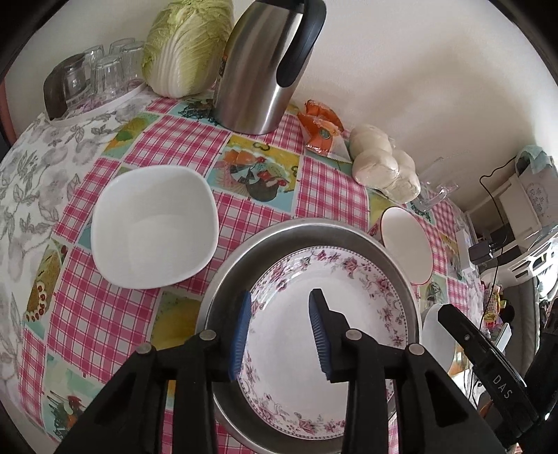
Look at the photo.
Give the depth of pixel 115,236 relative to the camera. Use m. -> Approximately 0.157 m
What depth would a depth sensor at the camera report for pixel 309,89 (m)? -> Approximately 0.402 m
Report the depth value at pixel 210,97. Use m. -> Approximately 0.332 m
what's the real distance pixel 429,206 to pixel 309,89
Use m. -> Approximately 0.383 m
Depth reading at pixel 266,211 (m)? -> Approximately 0.261 m
